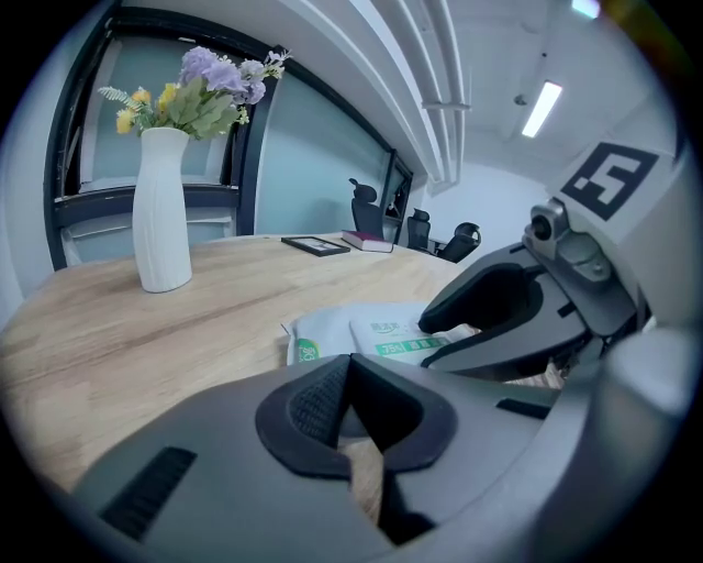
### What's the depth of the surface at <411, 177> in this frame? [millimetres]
Roughly 2645 millimetres.

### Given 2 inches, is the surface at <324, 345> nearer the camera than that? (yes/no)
no

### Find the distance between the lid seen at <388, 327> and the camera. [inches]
Roughly 5.6 inches from the viewpoint.

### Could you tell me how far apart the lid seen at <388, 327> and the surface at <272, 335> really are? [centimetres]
It comes to 12.2 centimetres.

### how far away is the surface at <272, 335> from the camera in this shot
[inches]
6.5 inches or so.

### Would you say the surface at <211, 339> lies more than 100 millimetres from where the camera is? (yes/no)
yes

